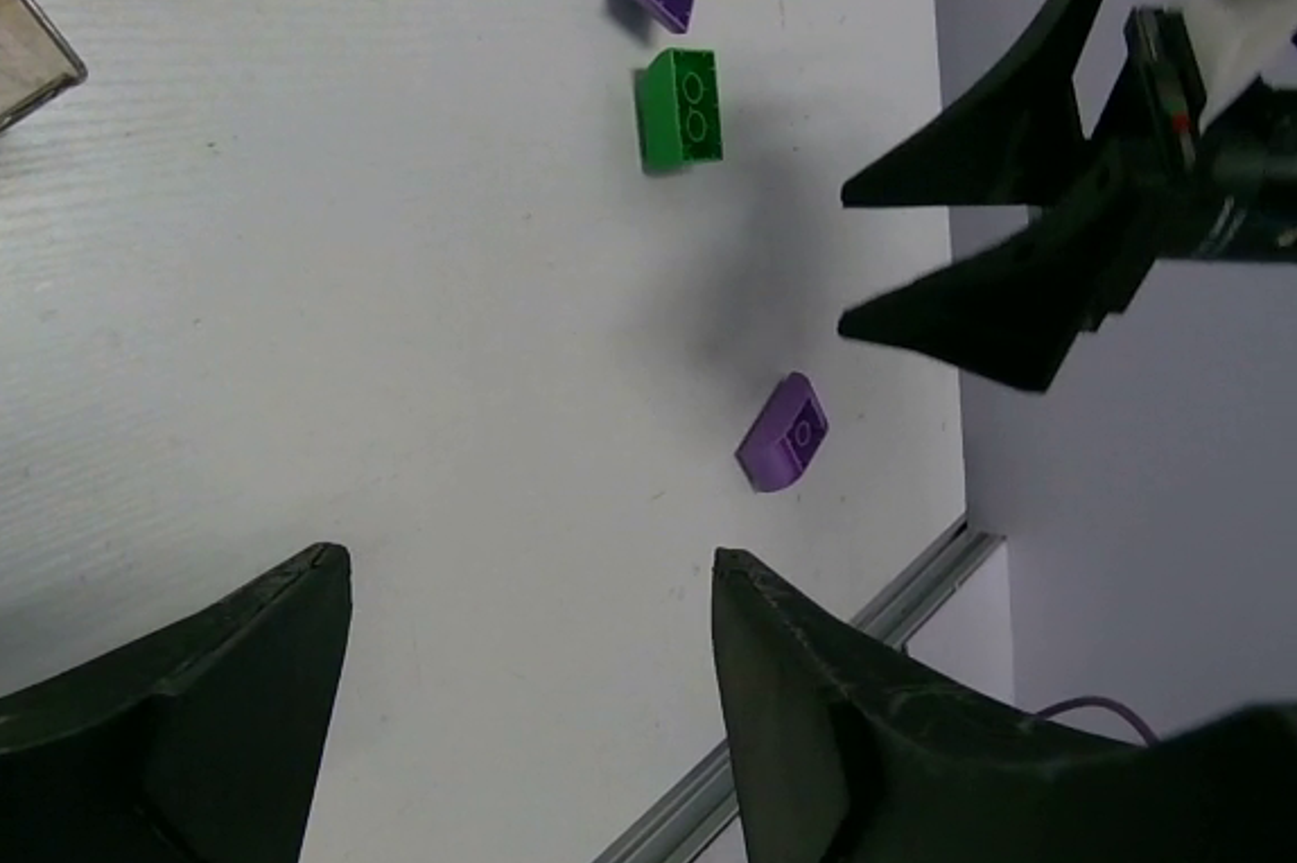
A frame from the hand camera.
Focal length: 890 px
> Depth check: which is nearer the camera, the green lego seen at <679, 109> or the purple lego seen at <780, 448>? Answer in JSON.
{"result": "green lego"}
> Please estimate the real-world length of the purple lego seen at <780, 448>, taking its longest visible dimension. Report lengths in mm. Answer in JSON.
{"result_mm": 60}
